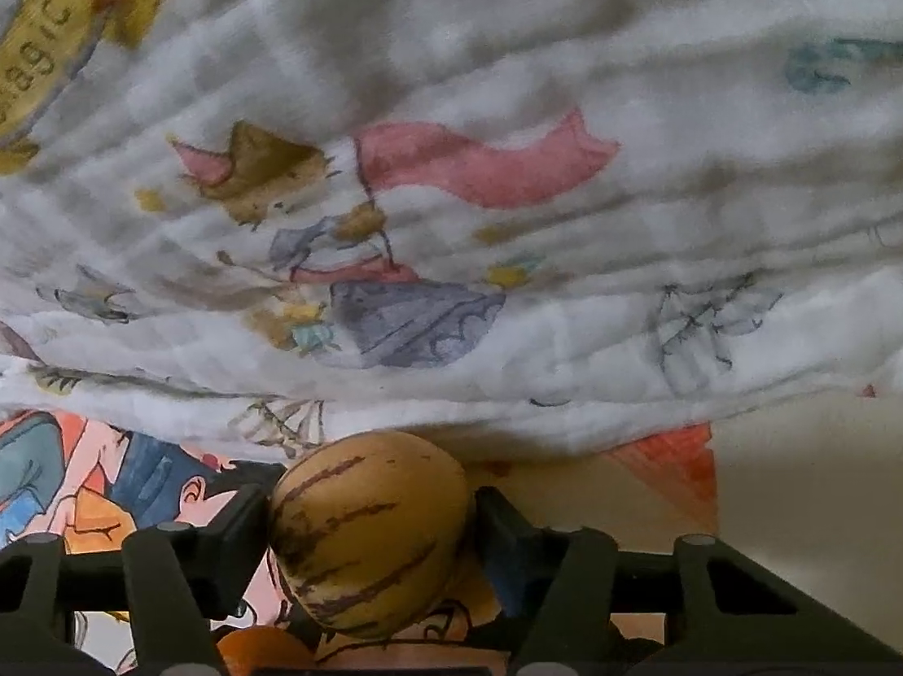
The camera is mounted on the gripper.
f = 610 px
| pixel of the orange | (266, 647) |
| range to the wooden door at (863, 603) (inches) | Can't see any wooden door |
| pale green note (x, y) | Pale green note not visible |
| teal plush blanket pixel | Can't see any teal plush blanket |
